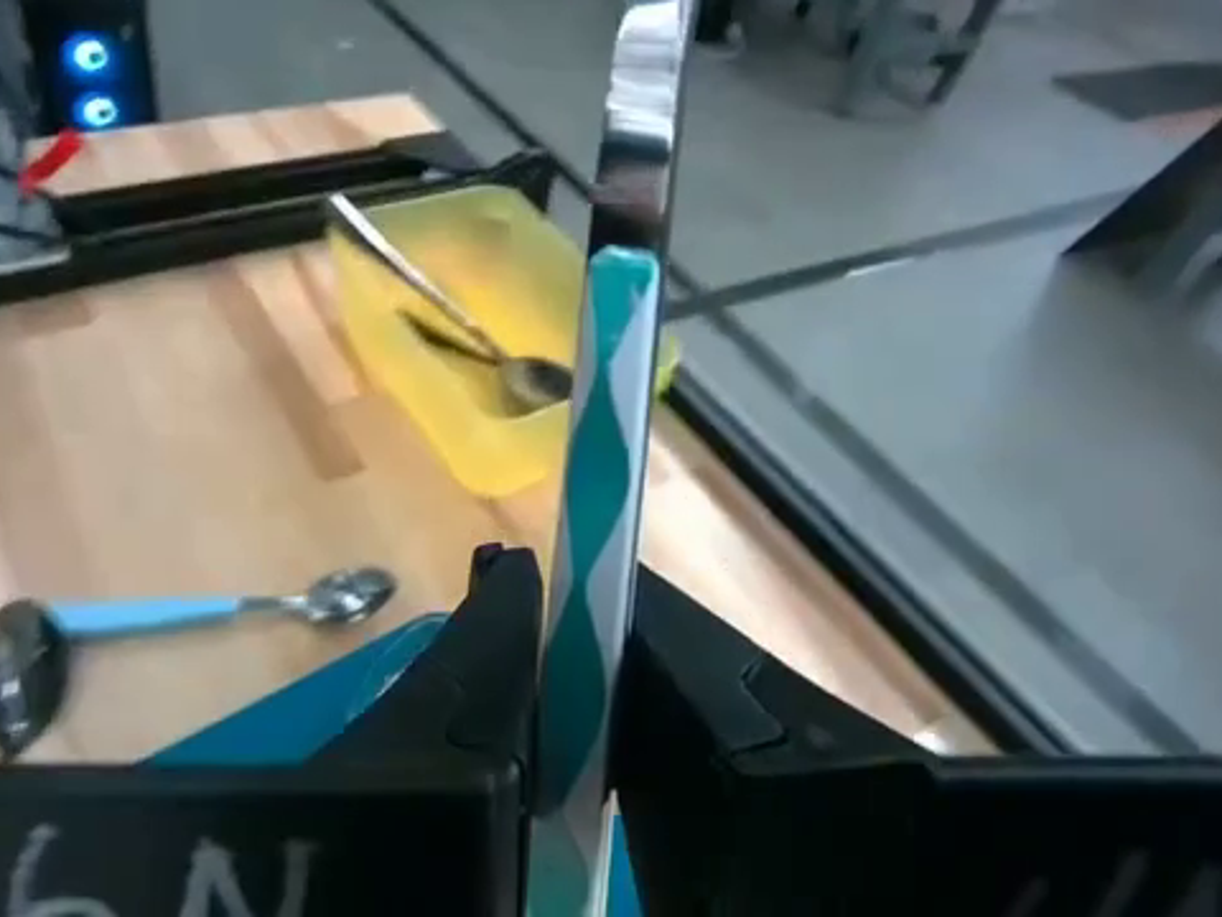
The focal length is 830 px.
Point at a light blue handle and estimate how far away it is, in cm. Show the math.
Position in the image: (118, 615)
Opposite edges: (55, 620), (236, 613)
Size in pixels = √((236 − 55)² + (620 − 613)²) = 181 px
Physical size ≈ 7.2 cm
Depth = focal length × physical size ÷ size in pixels = 830 × 7.2 ÷ 181 = 33.0 cm
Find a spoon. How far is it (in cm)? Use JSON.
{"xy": [538, 383], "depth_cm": 46.7}
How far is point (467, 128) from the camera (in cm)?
252.1
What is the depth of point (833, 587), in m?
0.42
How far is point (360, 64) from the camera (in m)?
2.72
